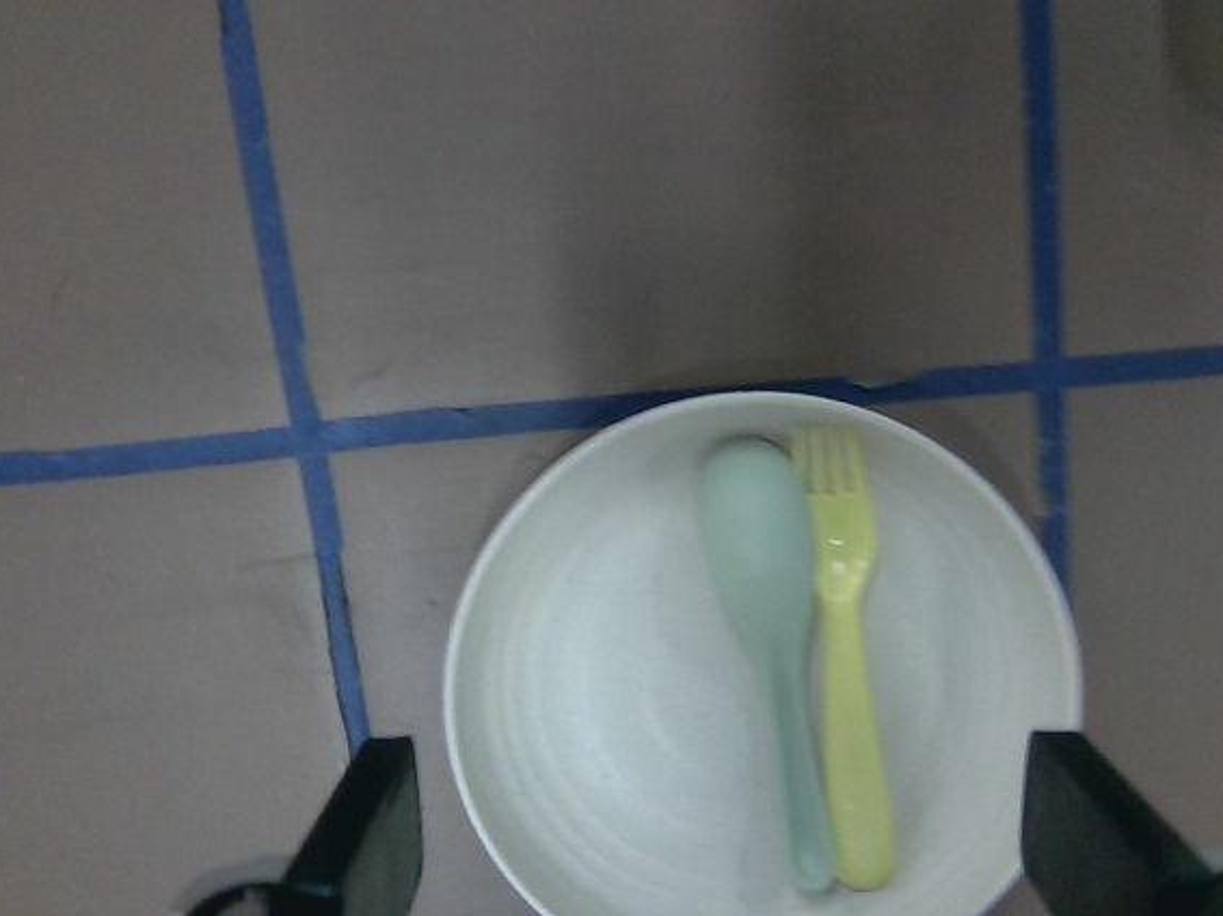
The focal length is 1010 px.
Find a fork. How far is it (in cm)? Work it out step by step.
Position in the image: (828, 454)
Edge pixels: (827, 427), (873, 889)
Size in pixels = √((873 - 827)² + (889 - 427)²) = 464 px
True size ≈ 15.8 cm
Distance = focal length · true size / size in pixels = 1010 · 15.8 / 464 = 34.4 cm
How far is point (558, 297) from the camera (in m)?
0.318
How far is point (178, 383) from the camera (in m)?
0.320
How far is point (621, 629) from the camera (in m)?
0.340
